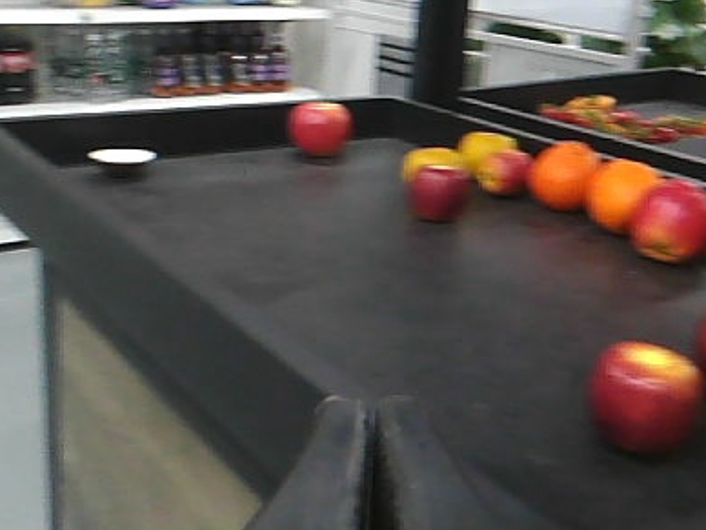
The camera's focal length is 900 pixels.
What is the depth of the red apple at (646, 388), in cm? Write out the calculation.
Real size ≈ 8.1 cm
Endpoints: (631, 452), (657, 346)
Size in pixels = sqrt((657 - 631)^2 + (452 - 346)^2) = 109 px
Distance = focal length * real size / size in pixels = 900 * 8.1 / 109 = 66.9 cm
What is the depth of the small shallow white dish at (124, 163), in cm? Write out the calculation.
Real size ≈ 6.2 cm
Endpoints: (95, 163), (150, 163)
Size in pixels = 150 - 95 = 55 px
Distance = focal length * real size / size in pixels = 900 * 6.2 / 55 = 101.5 cm
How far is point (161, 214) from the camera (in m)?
0.983
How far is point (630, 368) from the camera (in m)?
0.634
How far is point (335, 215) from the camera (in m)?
1.007
